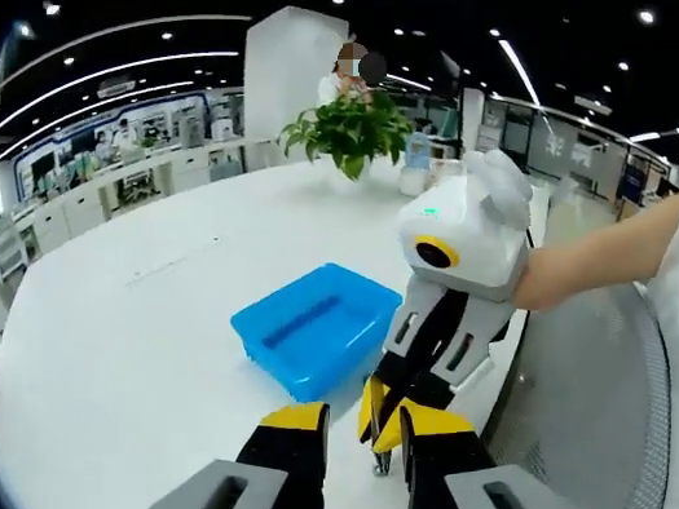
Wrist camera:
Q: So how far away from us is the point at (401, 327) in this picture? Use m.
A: I'd say 0.19 m.
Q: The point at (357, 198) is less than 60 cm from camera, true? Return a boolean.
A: False
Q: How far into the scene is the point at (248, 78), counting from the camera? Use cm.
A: I'd say 280 cm.
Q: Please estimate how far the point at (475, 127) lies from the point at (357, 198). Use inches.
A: Approximately 212 in.
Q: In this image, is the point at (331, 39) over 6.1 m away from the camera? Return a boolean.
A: False
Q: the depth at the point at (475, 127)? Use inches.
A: Close to 185 in.
